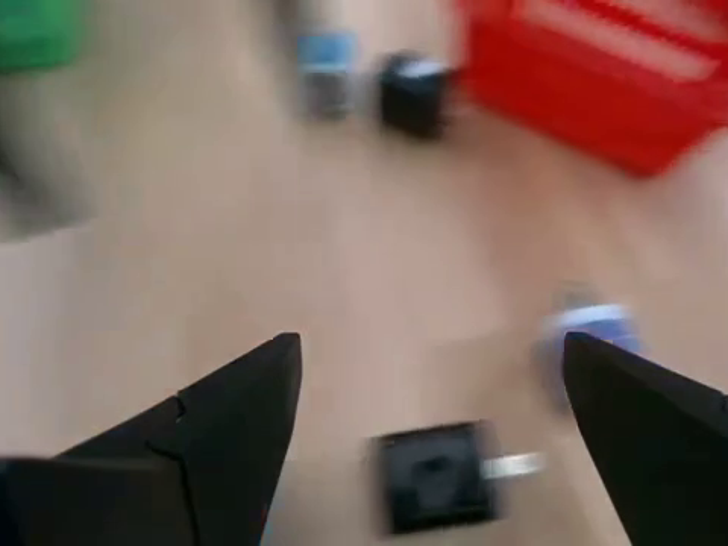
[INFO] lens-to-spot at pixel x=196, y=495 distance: 6 cm.
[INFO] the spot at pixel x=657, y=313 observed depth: 22 cm.
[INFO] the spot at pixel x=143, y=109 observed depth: 27 cm.
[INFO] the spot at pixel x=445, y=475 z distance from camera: 15 cm.
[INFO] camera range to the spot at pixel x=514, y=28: 24 cm.
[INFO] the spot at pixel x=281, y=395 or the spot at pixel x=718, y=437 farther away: The spot at pixel x=281, y=395.
